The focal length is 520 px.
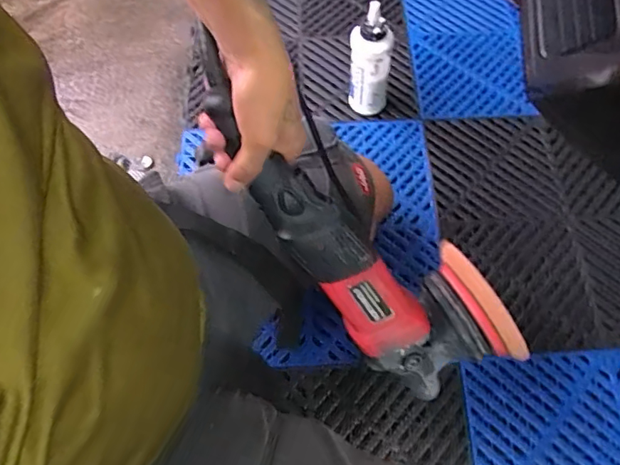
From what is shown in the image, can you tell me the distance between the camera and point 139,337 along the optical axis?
0.302 meters

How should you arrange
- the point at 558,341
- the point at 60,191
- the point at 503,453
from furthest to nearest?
the point at 558,341 > the point at 503,453 > the point at 60,191

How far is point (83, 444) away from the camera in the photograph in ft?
0.954

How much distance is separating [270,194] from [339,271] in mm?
96

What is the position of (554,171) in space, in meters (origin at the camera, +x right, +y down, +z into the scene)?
(0.390, -0.097, 0.809)

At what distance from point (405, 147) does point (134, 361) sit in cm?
63.7

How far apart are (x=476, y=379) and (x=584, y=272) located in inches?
9.24

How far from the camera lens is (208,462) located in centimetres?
35.7

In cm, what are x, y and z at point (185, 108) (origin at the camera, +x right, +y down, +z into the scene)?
(-21.6, -21.6, 92.1)

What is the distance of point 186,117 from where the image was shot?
2.981ft

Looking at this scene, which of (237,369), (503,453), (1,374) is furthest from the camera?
(503,453)

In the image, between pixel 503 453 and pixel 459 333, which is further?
pixel 503 453

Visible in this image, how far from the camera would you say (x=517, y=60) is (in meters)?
0.936

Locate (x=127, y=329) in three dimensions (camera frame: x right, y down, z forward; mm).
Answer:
(-101, 54, 294)

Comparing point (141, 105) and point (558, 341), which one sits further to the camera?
point (141, 105)

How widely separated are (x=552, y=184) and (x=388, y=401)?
0.429 metres

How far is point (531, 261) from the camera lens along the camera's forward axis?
74.3 centimetres

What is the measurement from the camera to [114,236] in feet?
0.955

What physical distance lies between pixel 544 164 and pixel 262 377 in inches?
23.73

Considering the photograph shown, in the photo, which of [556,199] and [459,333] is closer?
[459,333]

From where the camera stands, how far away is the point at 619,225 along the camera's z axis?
2.500 ft

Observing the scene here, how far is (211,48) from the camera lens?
1.283 feet

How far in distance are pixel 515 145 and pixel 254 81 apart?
1.967 ft
